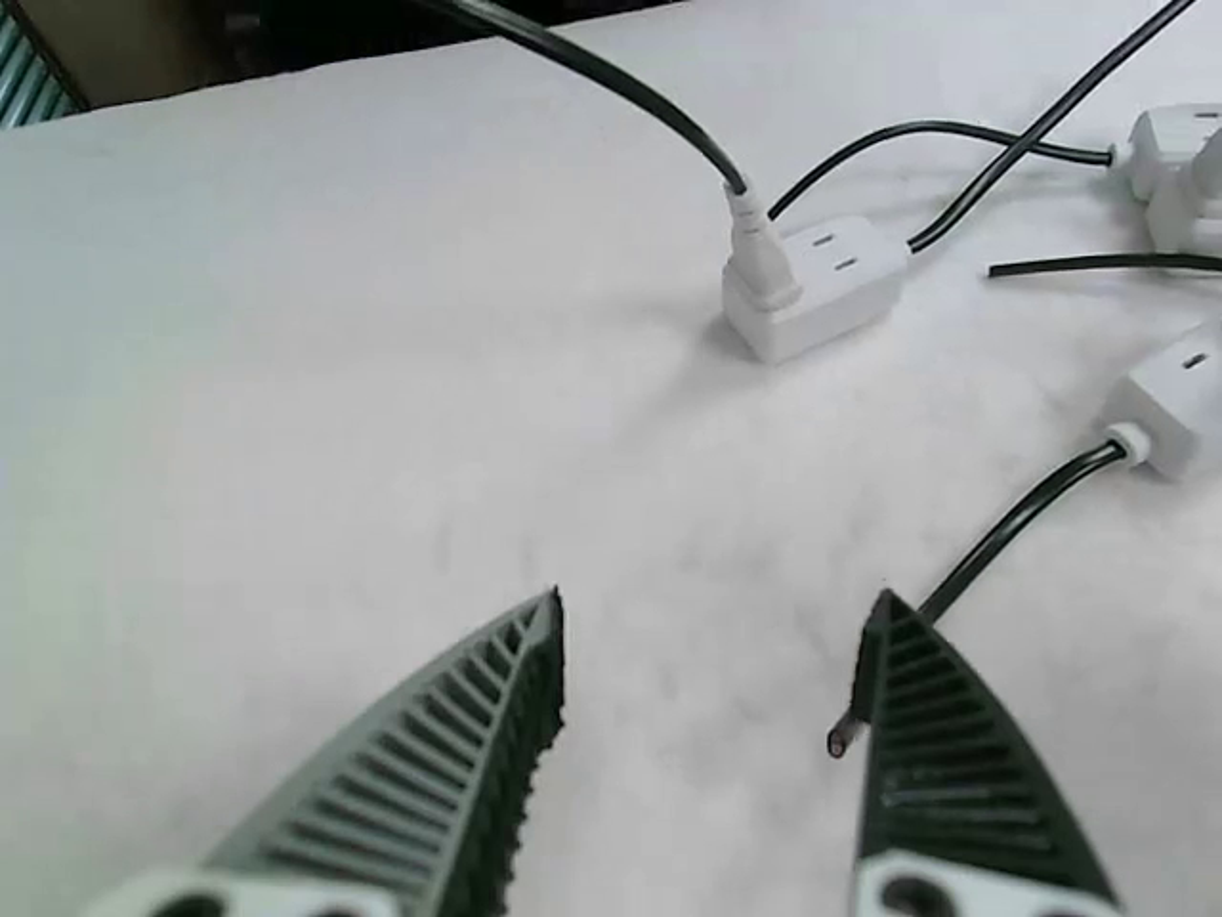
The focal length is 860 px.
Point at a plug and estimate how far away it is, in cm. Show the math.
Position in the image: (799, 291)
Edge pixels: (725, 274), (902, 284)
Size in pixels = √((902 − 725)² + (284 − 274)²) = 177 px
Real size ≈ 5.4 cm
Distance from the camera = focal length × real size / size in pixels = 860 × 5.4 / 177 = 26.2 cm
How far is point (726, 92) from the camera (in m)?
0.350
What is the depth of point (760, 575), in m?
0.220
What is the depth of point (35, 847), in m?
0.202
